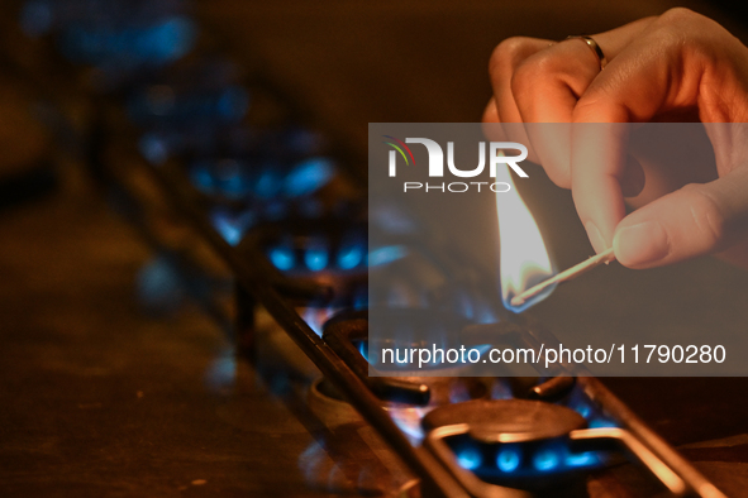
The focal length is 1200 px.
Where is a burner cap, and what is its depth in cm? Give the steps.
Location: (506, 420)
Endpoints: (424, 417), (586, 422)
Span in pixels = sqrt((586 - 424)^2 + (422 - 417)^2) = 162 px
True span ≈ 6.8 cm
Depth = focal length * true span / span in pixels = 1200 * 6.8 / 162 = 50.4 cm
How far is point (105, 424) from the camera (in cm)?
56.9
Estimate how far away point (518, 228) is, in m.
0.63
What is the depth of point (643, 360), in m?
0.63
